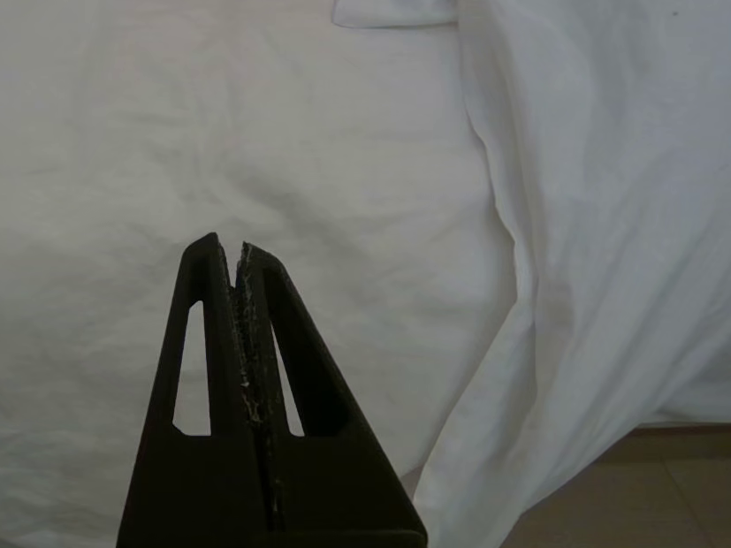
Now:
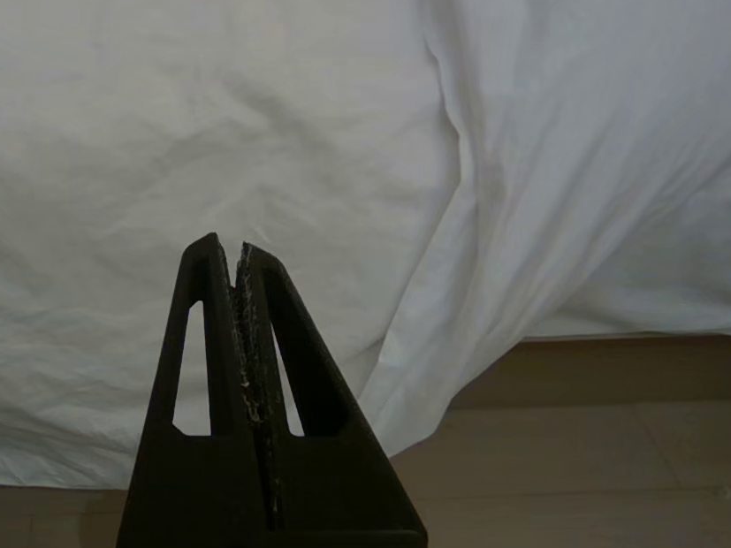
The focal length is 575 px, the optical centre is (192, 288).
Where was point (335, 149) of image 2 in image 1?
[364, 255]
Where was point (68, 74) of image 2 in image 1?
[42, 164]
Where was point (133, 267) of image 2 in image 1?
[121, 388]
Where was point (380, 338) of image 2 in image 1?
[414, 470]
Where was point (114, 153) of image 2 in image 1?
[97, 260]
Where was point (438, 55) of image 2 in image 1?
[487, 139]
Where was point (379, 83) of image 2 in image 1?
[416, 174]
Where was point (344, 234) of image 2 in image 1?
[373, 353]
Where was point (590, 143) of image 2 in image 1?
[676, 257]
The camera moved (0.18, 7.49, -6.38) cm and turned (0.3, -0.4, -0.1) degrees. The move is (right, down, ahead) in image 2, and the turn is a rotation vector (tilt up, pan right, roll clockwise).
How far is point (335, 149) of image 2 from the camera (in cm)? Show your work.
Same point in image 1: (364, 255)
Lens distortion: small
With the camera's turn undone = (364, 255) rotated by (-0.3, 0.4, 0.1) degrees = (368, 258)
Shift in y = 258 - 149 = 109 px
Pixels from centre = 258 - 288 = -30 px
Depth = (focal length · move down - pixels from centre · move ahead) / shift = (575 · 7.49 - (-30) · (-6.38)) / 109 = (4306.75 - 191.4) / 109 = 4115.35 / 109 = 37.8 cm
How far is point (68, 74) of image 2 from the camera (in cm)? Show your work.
Same point in image 1: (42, 164)
Lens distortion: small
With the camera's turn undone = (42, 164) rotated by (-0.3, 0.4, 0.1) degrees = (47, 167)
Shift in y = 167 - 74 = 93 px
Pixels from centre = 167 - 288 = -121 px
Depth = (focal length · move down - pixels from centre · move ahead) / shift = (575 · 7.49 - (-121) · (-6.38)) / 93 = (4306.75 - 771.98) / 93 = 3534.77 / 93 = 38.0 cm
